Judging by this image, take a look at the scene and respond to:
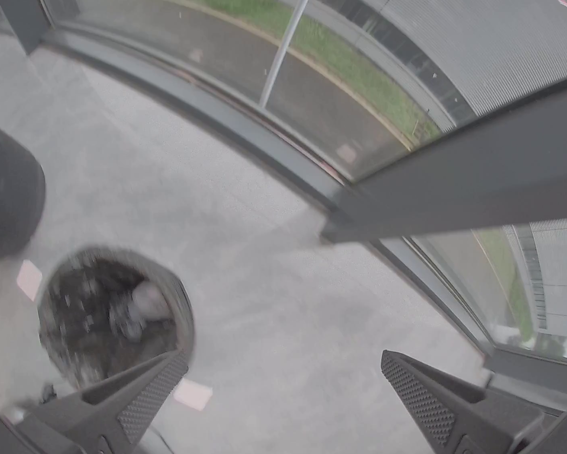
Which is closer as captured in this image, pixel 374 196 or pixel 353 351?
pixel 374 196

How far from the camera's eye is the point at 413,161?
32.6 cm

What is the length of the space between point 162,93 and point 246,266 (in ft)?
1.674

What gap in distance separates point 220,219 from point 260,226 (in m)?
0.101

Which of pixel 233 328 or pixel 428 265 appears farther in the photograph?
pixel 428 265

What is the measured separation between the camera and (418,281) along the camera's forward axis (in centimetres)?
64.1

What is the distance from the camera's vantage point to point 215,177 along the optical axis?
50.3cm

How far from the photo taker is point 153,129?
472 mm

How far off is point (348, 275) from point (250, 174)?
1.300 ft

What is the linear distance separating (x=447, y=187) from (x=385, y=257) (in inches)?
17.93

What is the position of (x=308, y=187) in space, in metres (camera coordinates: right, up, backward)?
(0.063, 0.102, -0.533)

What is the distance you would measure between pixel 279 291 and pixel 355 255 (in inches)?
10.13

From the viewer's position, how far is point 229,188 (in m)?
0.509

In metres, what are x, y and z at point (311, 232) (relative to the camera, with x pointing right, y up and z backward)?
(0.078, -0.015, -0.581)

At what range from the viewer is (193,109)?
1.535 feet

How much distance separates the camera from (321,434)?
49.2 cm

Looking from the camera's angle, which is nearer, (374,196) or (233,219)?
(374,196)

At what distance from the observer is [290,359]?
507 mm

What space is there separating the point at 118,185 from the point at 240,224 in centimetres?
32.8

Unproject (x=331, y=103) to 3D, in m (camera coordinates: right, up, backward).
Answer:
(0.098, 0.252, -0.394)

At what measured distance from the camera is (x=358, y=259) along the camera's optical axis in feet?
2.006
